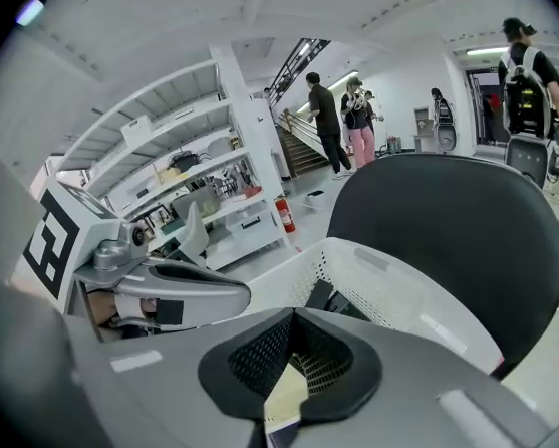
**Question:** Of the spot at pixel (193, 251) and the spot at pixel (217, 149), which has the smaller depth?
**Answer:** the spot at pixel (193, 251)

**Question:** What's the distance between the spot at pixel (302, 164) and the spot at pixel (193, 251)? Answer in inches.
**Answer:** about 154.1 inches

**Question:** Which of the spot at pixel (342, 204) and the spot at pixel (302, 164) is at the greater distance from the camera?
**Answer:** the spot at pixel (302, 164)

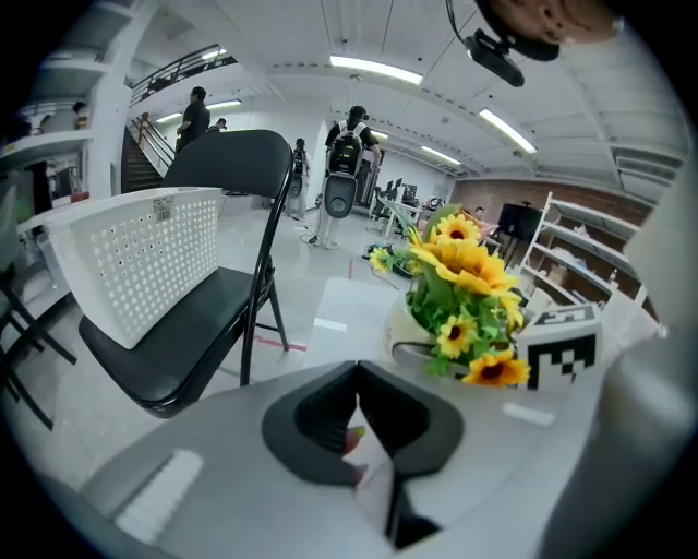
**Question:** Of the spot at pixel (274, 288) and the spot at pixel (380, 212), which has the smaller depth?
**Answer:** the spot at pixel (274, 288)

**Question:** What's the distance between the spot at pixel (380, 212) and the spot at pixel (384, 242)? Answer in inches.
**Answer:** about 36.3 inches

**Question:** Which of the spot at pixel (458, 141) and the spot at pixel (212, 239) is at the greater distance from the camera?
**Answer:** the spot at pixel (458, 141)

